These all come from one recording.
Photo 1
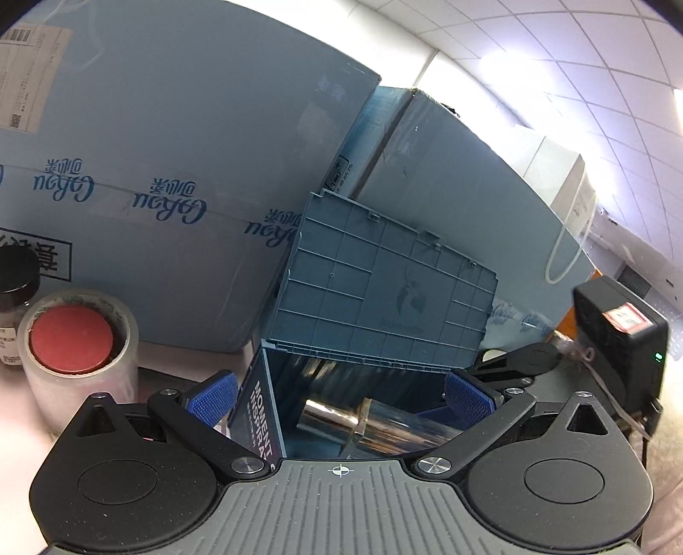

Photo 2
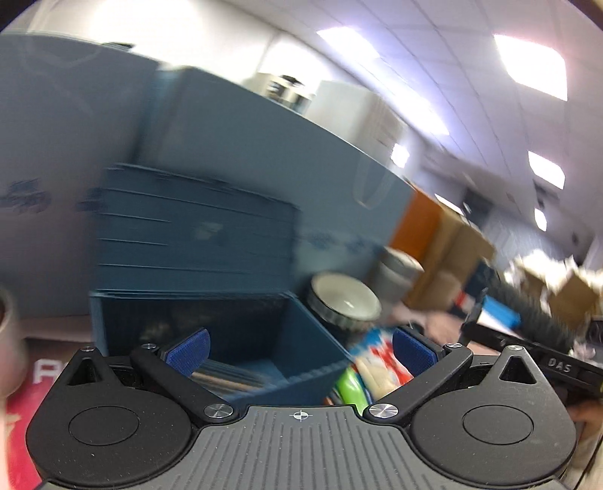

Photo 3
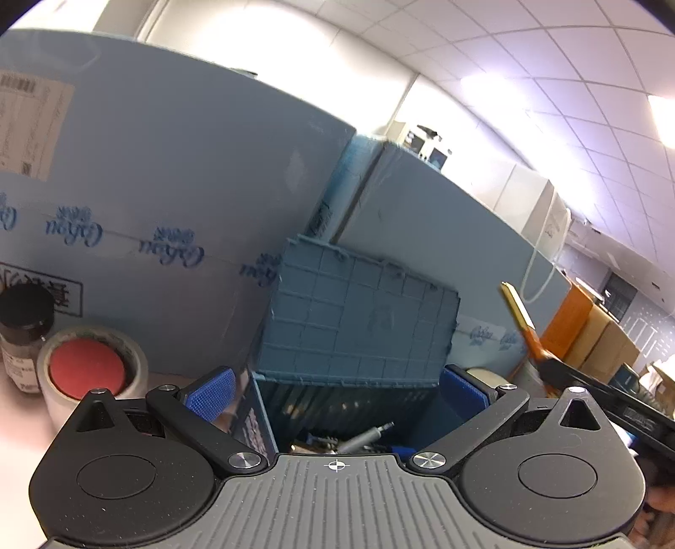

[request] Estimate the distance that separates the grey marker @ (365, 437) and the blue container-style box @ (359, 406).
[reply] 31 millimetres
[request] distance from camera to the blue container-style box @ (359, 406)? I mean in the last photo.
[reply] 266 millimetres
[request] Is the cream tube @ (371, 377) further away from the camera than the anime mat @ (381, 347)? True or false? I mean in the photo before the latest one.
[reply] false
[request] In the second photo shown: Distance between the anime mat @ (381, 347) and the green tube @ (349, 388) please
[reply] 183 millimetres
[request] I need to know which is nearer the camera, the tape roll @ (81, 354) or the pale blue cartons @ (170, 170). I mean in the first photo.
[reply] the tape roll
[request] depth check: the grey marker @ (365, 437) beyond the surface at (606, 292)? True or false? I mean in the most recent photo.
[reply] false
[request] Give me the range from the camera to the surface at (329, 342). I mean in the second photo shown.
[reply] 270 millimetres
